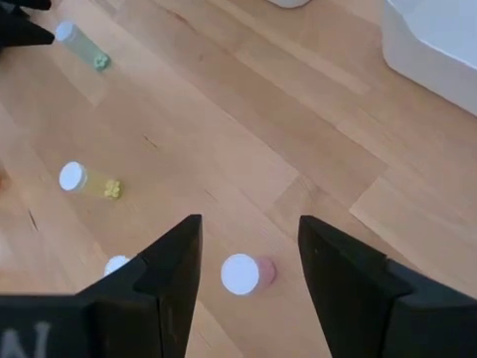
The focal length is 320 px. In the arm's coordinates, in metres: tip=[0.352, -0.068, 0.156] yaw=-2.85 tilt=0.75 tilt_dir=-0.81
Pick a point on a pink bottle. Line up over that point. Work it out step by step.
Pink bottle: pixel (244, 273)
Where the gripper would land: (311, 257)
Gap right in the image ≈ -0.036 m
Gap up in the image ≈ -0.012 m
Image right, in the arm's axes = (cos(yaw), sin(yaw)) = (cos(-2.85), sin(-2.85)) = (-0.958, -0.287)
Image up, in the arm's axes = (-sin(yaw), cos(yaw)) = (0.287, -0.958)
Move = gap right · image right + gap up · image up = -0.036 · (-0.958, -0.287) + (-0.012) · (0.287, -0.958) = (0.031, 0.022) m
Target = tip + move = (0.352, -0.068) + (0.031, 0.022) = (0.383, -0.046) m
Distance to move = √(0.031² + 0.022²) = 0.038 m
Already lined up (within 0.02 m)? 0.038 ≥ 0.02, so no
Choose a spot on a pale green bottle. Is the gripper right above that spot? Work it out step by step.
Pale green bottle: pixel (80, 42)
Where the gripper would land: (311, 257)
Gap right in the image ≈ -0.224 m
Gap up in the image ≈ 0.236 m
Image right, in the arm's axes = (cos(yaw), sin(yaw)) = (cos(-2.85), sin(-2.85)) = (-0.958, -0.287)
Image up, in the arm's axes = (-sin(yaw), cos(yaw)) = (0.287, -0.958)
Move = gap right · image right + gap up · image up = -0.224 · (-0.958, -0.287) + 0.236 · (0.287, -0.958) = (0.282, -0.162) m
Target = tip + move = (0.352, -0.068) + (0.282, -0.162) = (0.634, -0.230) m
Distance to move = √(0.282² + (-0.162)²) = 0.325 m
Lined up (within 0.02 m)? 0.325 ≥ 0.02, so no
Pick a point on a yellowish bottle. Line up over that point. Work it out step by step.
Yellowish bottle: pixel (86, 181)
Where the gripper would land: (311, 257)
Gap right in the image ≈ -0.183 m
Gap up in the image ≈ 0.069 m
Image right, in the arm's axes = (cos(yaw), sin(yaw)) = (cos(-2.85), sin(-2.85)) = (-0.958, -0.287)
Image up, in the arm's axes = (-sin(yaw), cos(yaw)) = (0.287, -0.958)
Move = gap right · image right + gap up · image up = -0.183 · (-0.958, -0.287) + 0.069 · (0.287, -0.958) = (0.195, -0.014) m
Target = tip + move = (0.352, -0.068) + (0.195, -0.014) = (0.547, -0.082) m
Distance to move = √(0.195² + (-0.014)²) = 0.196 m
Already lined up (within 0.02 m)? 0.196 ≥ 0.02, so no
